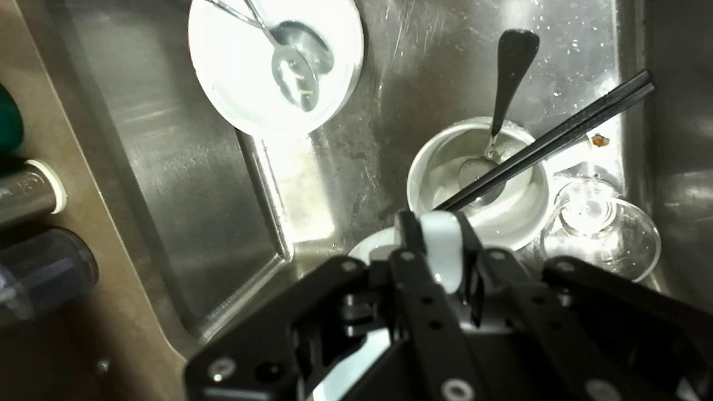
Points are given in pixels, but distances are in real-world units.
**How far from point (423, 151) is point (435, 377)?**
0.261 meters.

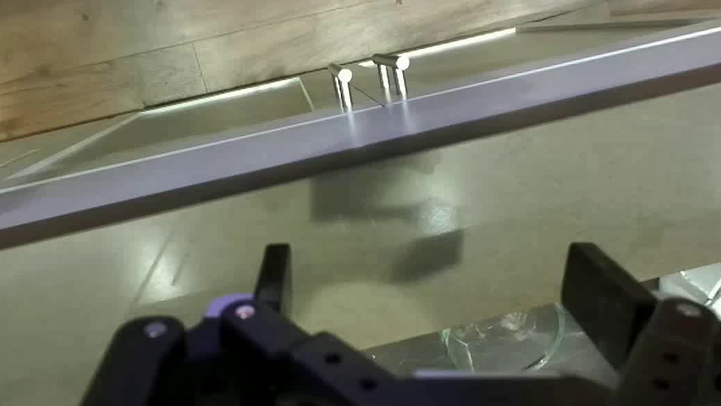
**How far from point (635, 98) is point (263, 288)?**
0.189 meters.

